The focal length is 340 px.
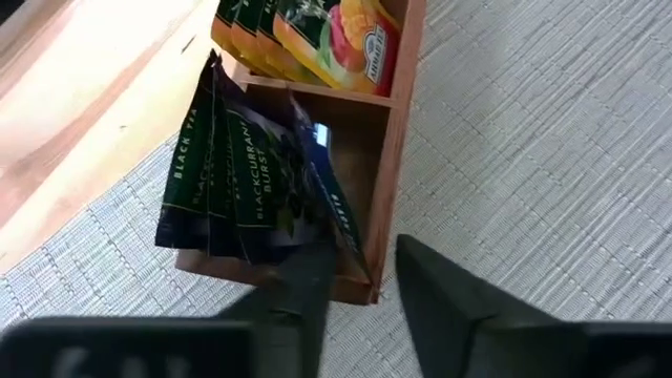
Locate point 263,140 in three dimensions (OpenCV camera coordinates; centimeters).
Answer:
(-2.8, -1.9, 12.8)

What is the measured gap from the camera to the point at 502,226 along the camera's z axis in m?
0.182

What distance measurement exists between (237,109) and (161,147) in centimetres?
9.8

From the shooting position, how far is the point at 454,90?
0.199 meters

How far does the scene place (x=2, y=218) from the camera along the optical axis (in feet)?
0.625

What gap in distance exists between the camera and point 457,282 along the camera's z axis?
7.3 centimetres

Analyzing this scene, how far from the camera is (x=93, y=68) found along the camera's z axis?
0.686 ft

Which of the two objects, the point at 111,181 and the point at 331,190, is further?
the point at 111,181

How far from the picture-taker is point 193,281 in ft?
0.593

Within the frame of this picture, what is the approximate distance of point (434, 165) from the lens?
0.190 m

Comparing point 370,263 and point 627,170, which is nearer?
point 370,263

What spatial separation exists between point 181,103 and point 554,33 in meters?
0.231

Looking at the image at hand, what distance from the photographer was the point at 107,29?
0.705 ft

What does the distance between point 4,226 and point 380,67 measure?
0.225 meters

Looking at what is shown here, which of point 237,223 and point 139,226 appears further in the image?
point 139,226

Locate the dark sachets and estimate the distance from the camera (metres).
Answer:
(247,180), 0.117 metres

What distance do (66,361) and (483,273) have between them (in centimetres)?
17.8

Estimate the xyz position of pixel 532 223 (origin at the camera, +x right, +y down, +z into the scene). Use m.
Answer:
(0.105, 0.017, 0.182)
